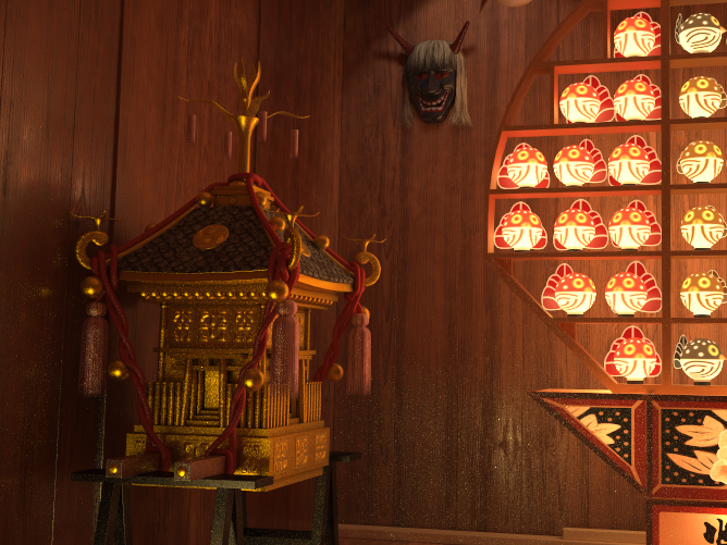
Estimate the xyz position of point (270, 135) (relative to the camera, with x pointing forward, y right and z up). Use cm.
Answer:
(349, -33, 49)

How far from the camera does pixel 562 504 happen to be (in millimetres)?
3720

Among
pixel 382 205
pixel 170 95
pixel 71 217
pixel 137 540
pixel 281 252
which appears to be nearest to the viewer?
pixel 281 252

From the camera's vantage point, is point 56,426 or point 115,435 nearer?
point 56,426

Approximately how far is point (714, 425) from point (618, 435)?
29 cm

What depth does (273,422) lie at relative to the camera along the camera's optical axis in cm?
238

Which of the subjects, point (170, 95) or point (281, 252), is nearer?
point (281, 252)

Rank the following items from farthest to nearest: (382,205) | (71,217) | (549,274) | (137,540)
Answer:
(382,205) → (549,274) → (137,540) → (71,217)

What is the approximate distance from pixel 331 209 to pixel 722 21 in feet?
5.76

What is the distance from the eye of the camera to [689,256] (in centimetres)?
306

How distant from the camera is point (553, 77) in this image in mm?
3252

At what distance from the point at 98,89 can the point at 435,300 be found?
1.81 metres

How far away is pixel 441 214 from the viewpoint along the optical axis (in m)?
3.99

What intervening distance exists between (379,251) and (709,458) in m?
1.70

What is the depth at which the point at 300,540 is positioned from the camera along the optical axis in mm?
2722

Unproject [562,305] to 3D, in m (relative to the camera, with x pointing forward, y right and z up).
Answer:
(3.19, 0.67, -0.11)

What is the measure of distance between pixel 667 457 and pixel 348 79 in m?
2.16

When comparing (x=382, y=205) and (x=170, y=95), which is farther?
(x=382, y=205)

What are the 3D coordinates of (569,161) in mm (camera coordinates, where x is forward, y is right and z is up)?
(3193, 695, 375)

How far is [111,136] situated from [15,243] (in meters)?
0.47

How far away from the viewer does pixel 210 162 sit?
3097 mm

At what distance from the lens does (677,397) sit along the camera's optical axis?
290 centimetres

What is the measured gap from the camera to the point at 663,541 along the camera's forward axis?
2.88 metres
